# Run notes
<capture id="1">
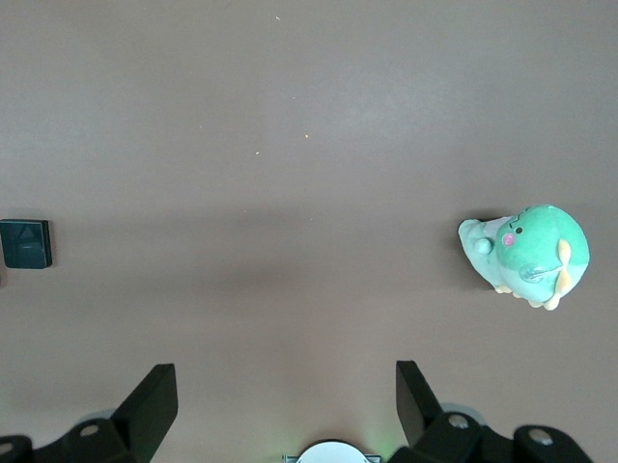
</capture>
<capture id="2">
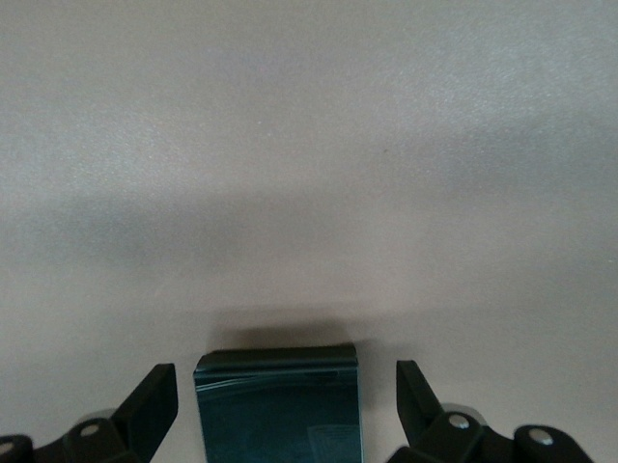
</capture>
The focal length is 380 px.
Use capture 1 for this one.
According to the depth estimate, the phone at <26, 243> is 63.2 cm from the camera.
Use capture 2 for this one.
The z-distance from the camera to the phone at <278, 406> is 15.6 cm.
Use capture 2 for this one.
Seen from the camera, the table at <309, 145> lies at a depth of 15.9 cm.
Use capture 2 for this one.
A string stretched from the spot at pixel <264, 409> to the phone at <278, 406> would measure 0.6 cm.
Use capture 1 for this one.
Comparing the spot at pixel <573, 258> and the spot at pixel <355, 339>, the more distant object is the spot at pixel <355, 339>.
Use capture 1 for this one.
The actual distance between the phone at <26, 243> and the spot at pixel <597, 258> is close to 96.7 cm.
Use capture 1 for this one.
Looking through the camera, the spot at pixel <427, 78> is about 57.0 cm away.
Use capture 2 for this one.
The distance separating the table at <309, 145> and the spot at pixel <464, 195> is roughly 7.0 cm.
